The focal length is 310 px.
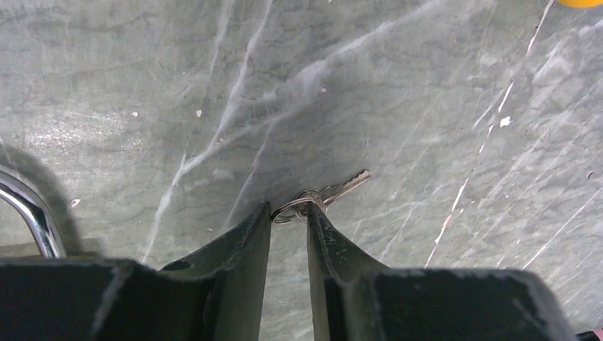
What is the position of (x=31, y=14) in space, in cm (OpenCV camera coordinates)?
(-8.2, -4.8, 9.3)

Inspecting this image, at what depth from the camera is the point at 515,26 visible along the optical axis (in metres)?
0.14

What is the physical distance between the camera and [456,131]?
16.5 cm

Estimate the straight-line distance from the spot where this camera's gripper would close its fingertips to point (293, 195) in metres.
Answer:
0.008

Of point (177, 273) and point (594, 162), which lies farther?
point (594, 162)

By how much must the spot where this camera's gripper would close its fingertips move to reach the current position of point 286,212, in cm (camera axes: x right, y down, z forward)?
(-0.1, 0.3, 0.7)

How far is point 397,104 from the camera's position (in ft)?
0.48

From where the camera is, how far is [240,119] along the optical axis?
0.13 m

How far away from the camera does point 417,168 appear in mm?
169

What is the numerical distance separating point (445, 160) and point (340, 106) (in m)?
0.08

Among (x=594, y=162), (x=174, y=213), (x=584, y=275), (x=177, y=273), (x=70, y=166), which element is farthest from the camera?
(x=584, y=275)

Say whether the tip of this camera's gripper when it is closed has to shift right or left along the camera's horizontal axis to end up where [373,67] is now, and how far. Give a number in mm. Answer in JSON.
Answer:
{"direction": "right", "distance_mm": 38}

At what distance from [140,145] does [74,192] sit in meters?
0.03

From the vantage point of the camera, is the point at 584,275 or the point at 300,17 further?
the point at 584,275

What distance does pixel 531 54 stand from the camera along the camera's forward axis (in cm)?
15.5

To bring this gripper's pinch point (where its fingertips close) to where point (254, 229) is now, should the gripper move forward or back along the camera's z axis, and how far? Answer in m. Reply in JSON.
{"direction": "back", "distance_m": 0.043}

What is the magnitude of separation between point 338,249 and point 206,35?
0.283 ft

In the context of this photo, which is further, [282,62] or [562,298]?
[562,298]

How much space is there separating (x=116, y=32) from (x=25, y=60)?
2.9cm

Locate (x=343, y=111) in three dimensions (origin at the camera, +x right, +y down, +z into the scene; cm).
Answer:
(1.9, -2.7, 13.9)

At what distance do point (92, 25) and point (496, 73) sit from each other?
6.93 inches

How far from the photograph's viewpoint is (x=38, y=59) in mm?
98

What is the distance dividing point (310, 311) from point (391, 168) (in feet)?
0.36

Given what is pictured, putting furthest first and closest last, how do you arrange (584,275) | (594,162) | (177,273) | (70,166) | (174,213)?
(584,275) → (594,162) → (174,213) → (70,166) → (177,273)

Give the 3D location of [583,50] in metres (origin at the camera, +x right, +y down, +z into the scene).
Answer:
(0.152, -0.066, 0.164)

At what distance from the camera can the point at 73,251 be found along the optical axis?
13.3 cm

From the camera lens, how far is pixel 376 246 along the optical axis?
0.19 m
